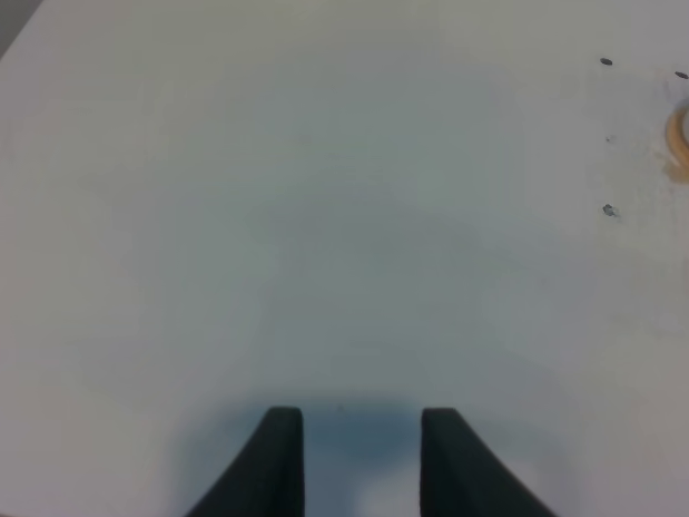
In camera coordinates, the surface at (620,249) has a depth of 15.6 inches.
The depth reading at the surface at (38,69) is 18.0 inches.
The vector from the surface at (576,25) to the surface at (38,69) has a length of 15.1 inches.
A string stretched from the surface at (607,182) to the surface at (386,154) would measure 5.5 inches.
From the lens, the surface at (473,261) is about 15.2 inches away.
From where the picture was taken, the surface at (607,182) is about 16.7 inches away.
